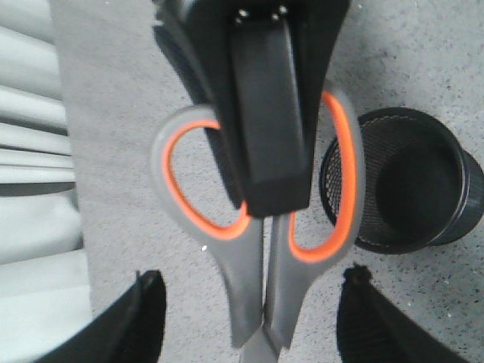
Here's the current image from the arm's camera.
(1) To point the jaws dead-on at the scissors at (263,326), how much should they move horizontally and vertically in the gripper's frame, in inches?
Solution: Right 0.1 in / down 0.7 in.
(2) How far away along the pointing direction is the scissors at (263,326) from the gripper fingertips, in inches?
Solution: About 0.5 in.
